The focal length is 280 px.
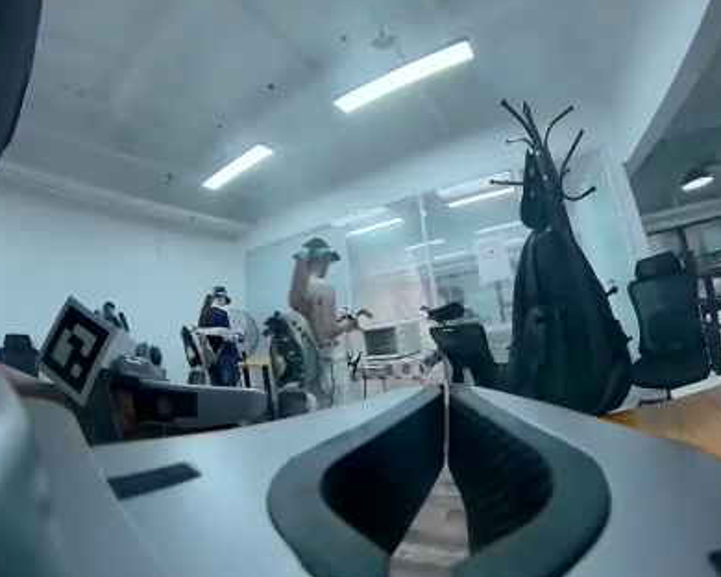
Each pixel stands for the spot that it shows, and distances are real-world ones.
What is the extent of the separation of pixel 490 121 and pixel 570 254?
8.285ft

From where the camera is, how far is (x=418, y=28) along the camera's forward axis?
1.82m

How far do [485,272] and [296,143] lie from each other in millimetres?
2754

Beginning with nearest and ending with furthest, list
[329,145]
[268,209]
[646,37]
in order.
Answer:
[646,37] < [329,145] < [268,209]

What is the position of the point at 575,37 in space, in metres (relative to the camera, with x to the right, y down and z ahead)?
(1.753, -2.273, 1.404)

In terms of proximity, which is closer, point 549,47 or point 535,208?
point 535,208

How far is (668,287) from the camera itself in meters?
1.11

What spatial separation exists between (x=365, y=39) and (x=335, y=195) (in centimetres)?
175.5

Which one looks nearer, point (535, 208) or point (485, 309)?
point (535, 208)

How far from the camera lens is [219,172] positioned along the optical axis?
2802mm

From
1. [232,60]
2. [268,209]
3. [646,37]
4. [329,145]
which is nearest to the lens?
[646,37]

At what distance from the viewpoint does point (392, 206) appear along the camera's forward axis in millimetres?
3004

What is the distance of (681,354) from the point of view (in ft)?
3.28

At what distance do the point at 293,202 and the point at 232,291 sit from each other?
5.131ft

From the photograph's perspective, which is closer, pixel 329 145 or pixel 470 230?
pixel 470 230

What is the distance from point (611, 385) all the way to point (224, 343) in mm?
2831

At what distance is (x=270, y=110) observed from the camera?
9.459 feet

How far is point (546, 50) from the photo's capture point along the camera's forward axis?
1.65 m

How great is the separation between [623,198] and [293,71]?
3446 millimetres

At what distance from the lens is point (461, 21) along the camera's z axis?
1.66m

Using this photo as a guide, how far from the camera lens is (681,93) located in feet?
2.17

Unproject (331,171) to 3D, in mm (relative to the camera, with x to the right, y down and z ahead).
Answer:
(-409, -1452, 3426)

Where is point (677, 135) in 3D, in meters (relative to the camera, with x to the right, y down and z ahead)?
(4.033, -2.004, 1.788)
